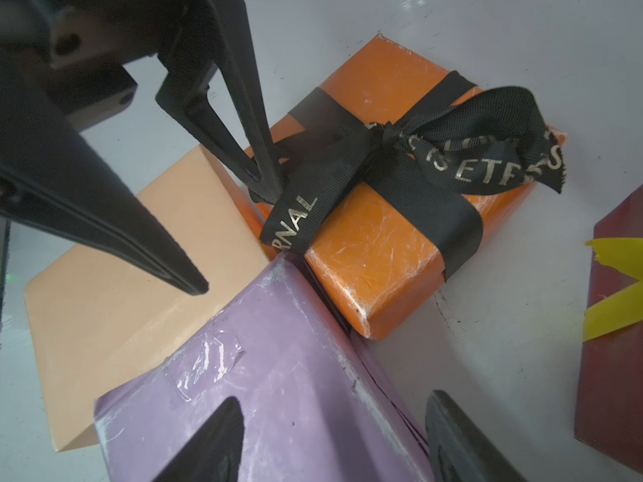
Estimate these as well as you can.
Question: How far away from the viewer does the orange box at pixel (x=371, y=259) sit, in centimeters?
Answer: 14.8

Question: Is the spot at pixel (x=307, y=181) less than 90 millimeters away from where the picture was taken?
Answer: no

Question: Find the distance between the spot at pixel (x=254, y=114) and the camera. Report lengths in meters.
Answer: 0.122

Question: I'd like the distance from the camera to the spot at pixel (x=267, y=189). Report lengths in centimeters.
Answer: 15.4

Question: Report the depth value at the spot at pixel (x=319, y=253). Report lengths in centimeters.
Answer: 15.4

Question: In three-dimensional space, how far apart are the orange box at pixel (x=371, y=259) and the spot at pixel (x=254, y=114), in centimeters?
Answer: 8.7

